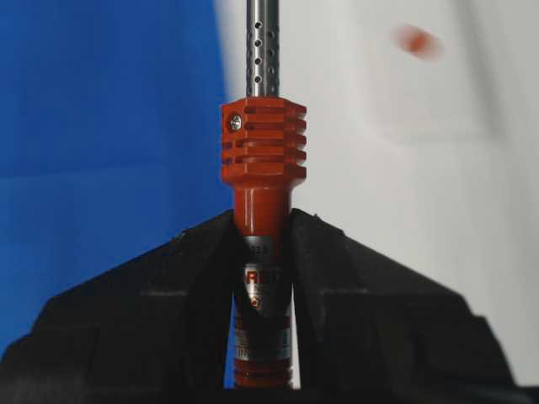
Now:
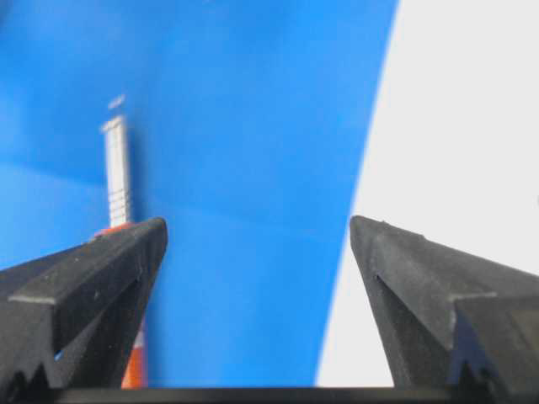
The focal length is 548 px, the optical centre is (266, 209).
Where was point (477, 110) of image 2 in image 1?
out of view
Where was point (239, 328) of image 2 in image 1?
hidden
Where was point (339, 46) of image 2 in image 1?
out of view
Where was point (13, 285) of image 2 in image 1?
on the gripper
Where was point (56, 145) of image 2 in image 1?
out of view
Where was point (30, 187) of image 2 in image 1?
out of view
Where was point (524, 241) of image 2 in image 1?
[405, 89]
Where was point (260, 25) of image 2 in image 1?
out of view
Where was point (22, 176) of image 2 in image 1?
out of view
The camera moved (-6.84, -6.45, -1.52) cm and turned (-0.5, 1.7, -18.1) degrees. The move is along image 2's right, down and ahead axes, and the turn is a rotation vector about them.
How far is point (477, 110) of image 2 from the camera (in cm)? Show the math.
Same point in image 1: out of view, so can't triangulate
Depth: about 35.9 cm
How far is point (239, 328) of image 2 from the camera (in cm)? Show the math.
Same point in image 1: hidden, so can't triangulate
Depth: about 32.8 cm
